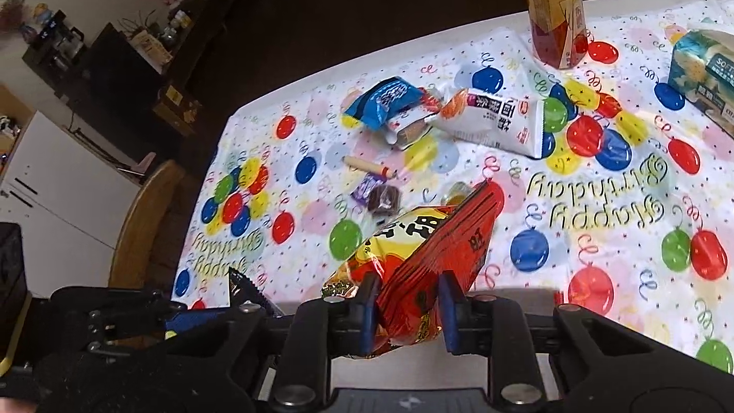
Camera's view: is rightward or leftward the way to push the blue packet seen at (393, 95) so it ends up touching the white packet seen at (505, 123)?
Rightward

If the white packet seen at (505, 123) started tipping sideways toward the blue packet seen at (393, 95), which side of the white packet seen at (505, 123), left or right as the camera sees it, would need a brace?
Left

